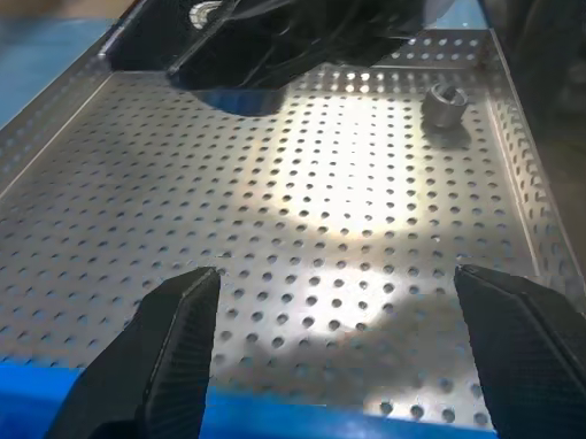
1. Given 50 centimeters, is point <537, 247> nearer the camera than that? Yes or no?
yes
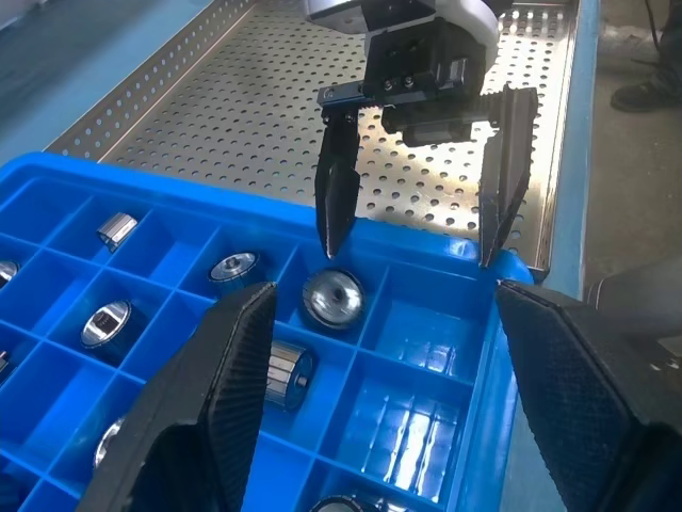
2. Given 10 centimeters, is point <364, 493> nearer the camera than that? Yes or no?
no
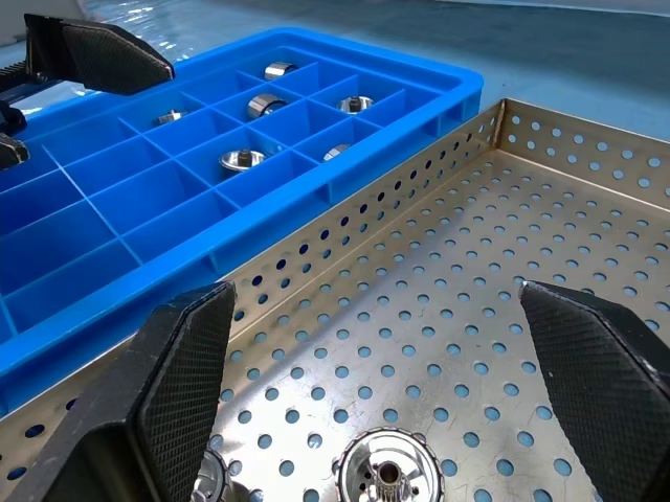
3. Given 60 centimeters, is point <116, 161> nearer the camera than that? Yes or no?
yes
